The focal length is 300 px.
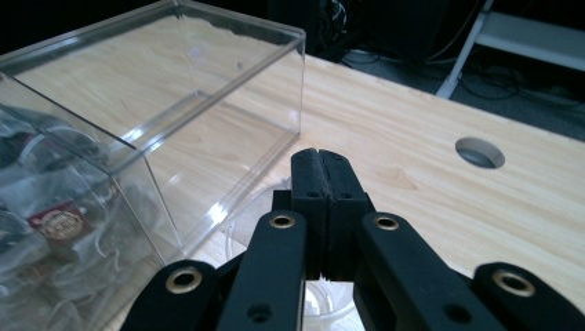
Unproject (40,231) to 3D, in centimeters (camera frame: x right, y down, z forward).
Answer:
(-11.6, 3.0, 13.8)

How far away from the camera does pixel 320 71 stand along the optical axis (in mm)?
428

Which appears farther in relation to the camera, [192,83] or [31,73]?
[192,83]

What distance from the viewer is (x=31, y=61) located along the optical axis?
0.723 ft

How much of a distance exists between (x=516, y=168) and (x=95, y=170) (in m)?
0.36

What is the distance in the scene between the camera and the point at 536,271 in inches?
8.98

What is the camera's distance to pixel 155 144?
0.15 meters

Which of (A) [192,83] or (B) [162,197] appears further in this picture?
(A) [192,83]

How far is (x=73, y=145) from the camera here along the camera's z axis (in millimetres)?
157

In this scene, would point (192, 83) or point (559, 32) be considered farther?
point (559, 32)

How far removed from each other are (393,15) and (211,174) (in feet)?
5.76

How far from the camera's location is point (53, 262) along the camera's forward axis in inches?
5.61

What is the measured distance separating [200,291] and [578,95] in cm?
228.8

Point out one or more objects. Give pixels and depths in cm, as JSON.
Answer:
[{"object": "box", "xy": [207, 104], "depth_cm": 17.6}]

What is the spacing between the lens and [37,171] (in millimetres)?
145

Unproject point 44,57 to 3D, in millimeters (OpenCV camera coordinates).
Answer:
(-189, -82, 227)

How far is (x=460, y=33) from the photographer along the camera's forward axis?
5.429 feet

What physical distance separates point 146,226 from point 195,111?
7.4 cm
